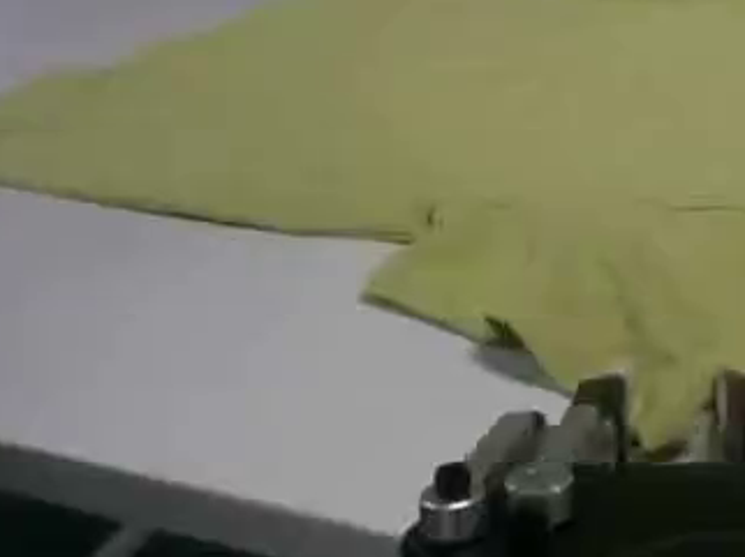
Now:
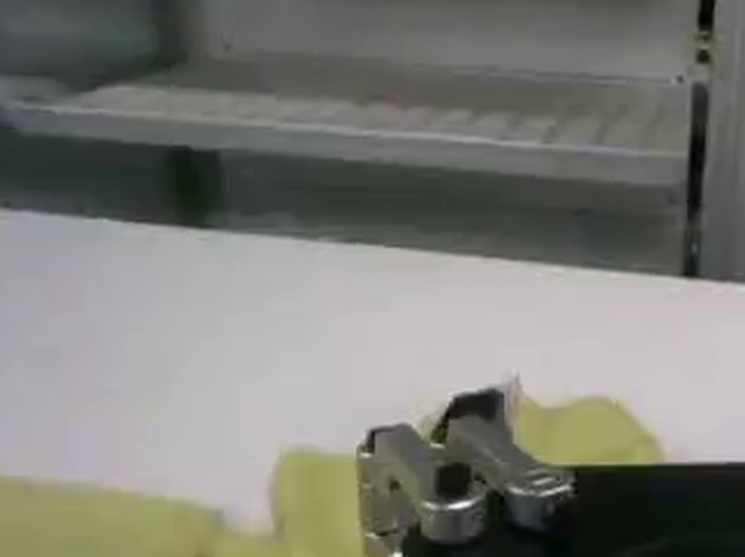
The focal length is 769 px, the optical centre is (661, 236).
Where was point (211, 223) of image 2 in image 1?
hidden
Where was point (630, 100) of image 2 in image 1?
out of view
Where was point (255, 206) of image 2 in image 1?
hidden
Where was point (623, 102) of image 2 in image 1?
out of view
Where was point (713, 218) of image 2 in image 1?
out of view
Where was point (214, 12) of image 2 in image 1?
out of view
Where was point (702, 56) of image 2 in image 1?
out of view
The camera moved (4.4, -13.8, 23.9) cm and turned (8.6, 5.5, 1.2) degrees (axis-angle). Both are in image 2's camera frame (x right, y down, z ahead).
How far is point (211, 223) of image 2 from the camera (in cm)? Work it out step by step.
Same point in image 1: hidden, so can't triangulate
Estimated depth ≈ 139.4 cm
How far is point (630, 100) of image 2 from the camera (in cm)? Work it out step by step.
Same point in image 1: out of view, so can't triangulate
Estimated depth ≈ 113.3 cm
